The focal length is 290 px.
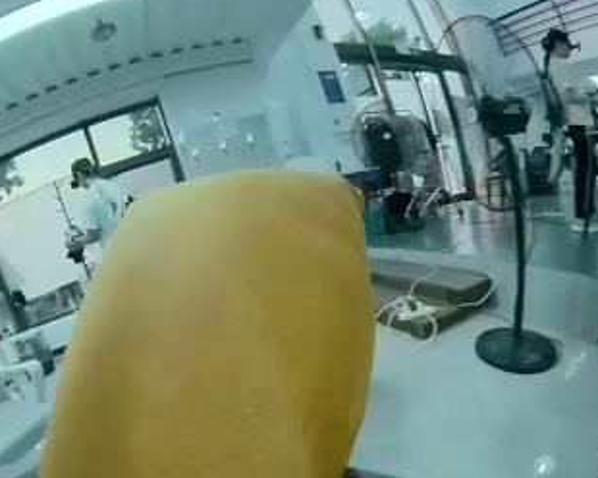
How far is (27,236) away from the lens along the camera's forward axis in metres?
2.673

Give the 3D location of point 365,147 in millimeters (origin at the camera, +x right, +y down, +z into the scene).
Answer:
(961, -1291, 4448)

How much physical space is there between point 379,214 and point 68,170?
3.942 m

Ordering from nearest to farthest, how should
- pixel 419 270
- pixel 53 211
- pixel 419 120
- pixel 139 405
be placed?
pixel 139 405 < pixel 419 270 < pixel 53 211 < pixel 419 120

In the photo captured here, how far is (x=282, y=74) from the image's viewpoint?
3.956 metres

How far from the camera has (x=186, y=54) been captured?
331.7cm

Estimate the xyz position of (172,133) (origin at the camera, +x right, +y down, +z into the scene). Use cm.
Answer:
(-141.7, -134.2, 336.3)

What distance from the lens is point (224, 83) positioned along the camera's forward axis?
3622mm

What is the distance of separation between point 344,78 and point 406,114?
1133 mm

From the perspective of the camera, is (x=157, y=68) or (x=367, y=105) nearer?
(x=157, y=68)

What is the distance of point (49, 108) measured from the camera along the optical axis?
2567 mm

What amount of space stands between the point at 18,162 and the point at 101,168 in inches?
44.35

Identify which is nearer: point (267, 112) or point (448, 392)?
point (448, 392)

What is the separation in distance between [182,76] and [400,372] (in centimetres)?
382.8

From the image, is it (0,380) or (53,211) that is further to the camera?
(53,211)

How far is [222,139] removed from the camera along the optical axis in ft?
10.106

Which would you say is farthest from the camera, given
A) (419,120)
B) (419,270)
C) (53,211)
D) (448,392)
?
(419,120)

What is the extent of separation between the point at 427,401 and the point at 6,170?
464.1cm

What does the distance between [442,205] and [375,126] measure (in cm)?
159.2

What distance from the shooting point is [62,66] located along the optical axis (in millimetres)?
2352

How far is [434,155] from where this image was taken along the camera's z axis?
15.863ft

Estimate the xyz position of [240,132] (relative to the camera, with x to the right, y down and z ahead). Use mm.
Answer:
(-568, -1160, 3172)

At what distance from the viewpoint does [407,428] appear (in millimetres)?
1017
